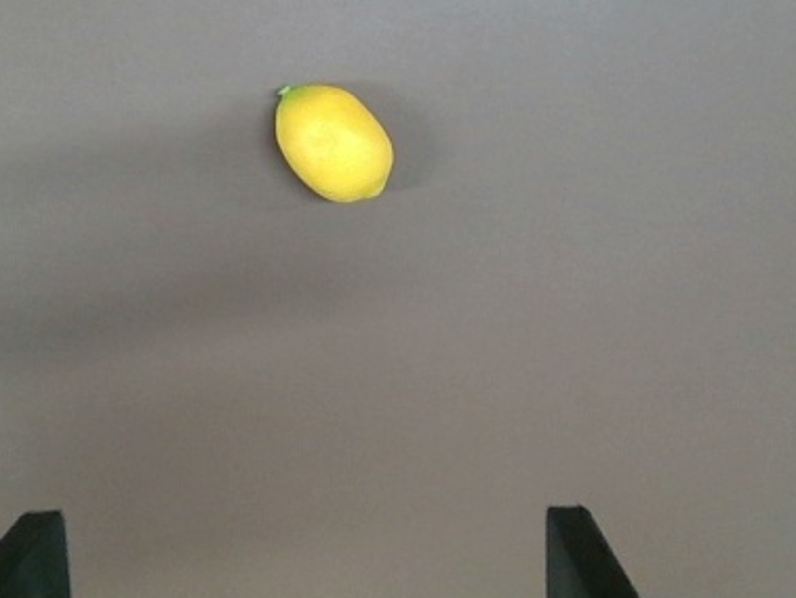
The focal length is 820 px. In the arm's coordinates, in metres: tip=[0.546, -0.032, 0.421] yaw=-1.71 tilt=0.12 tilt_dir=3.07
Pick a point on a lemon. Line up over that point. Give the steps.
Lemon: at (337, 148)
Going straight down, the gripper lands at: (335, 179)
Gap right in the picture ≈ 0.002 m
Gap up in the picture ≈ 0.021 m
Picture right, in the arm's axes = (cos(yaw), sin(yaw)) = (cos(-1.71), sin(-1.71)) = (-0.139, -0.990)
Picture up, in the arm's axes = (-sin(yaw), cos(yaw)) = (0.990, -0.139)
Move = gap right * picture right + gap up * picture up = 0.002 * (-0.139, -0.990) + 0.021 * (0.990, -0.139) = (0.021, -0.005) m
Target = tip + move = (0.546, -0.032) + (0.021, -0.005) = (0.567, -0.037) m
Length of the move = sqrt(0.021^2 + (-0.005)^2) = 0.022 m
Already lined up (within 0.02 m)? 0.022 >= 0.02, so no
